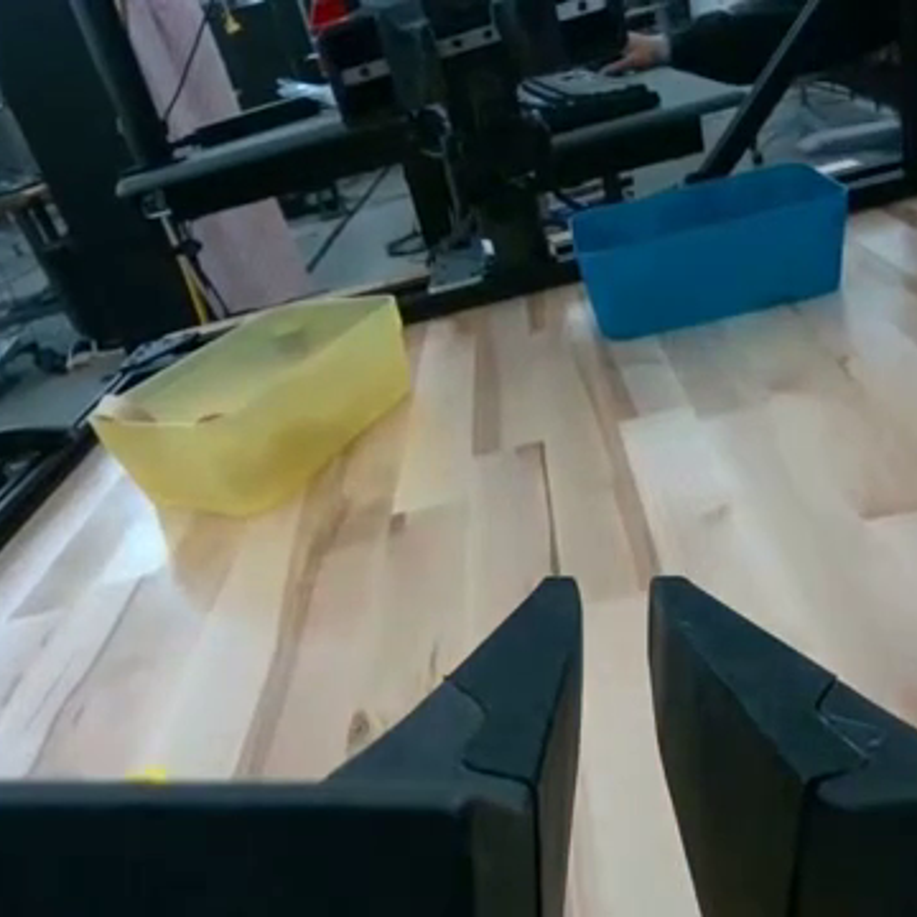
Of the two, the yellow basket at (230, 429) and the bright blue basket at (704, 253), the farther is the bright blue basket.
